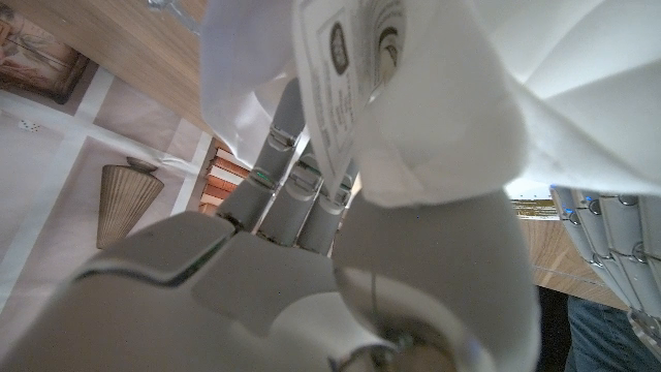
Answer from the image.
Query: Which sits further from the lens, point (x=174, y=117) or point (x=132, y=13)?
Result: point (x=174, y=117)
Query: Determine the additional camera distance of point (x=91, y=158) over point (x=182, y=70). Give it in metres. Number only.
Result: 0.078
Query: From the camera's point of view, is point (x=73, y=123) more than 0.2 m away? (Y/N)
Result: Y
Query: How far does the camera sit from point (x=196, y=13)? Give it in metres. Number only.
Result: 0.166
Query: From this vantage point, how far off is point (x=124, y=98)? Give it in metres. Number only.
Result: 0.343
